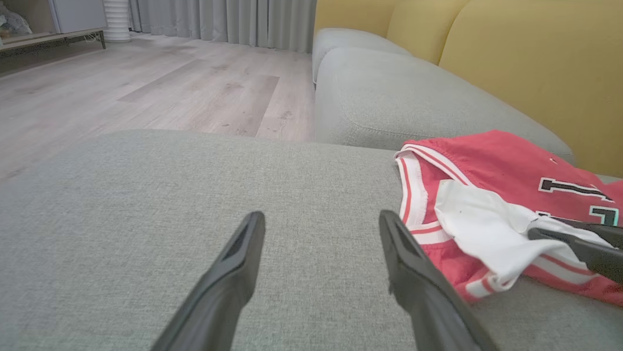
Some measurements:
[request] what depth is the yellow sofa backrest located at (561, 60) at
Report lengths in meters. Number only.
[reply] 0.752
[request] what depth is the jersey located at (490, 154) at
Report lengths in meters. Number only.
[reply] 0.274
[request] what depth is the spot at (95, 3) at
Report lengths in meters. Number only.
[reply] 2.264
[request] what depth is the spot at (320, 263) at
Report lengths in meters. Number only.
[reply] 0.191
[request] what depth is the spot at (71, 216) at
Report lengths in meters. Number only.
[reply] 0.220
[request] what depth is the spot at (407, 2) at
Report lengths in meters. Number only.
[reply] 2.135
